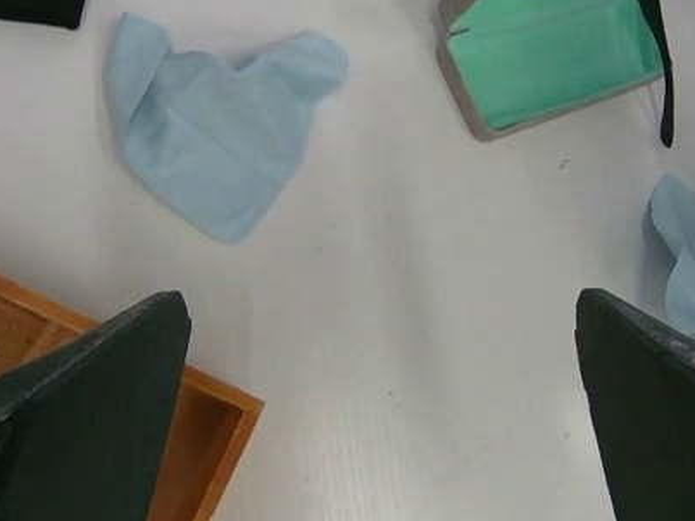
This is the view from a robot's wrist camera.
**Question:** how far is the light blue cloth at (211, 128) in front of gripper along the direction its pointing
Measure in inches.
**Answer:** 6.4 inches.

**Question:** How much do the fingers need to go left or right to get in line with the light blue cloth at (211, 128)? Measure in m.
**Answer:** Should be 0.083 metres to the left.

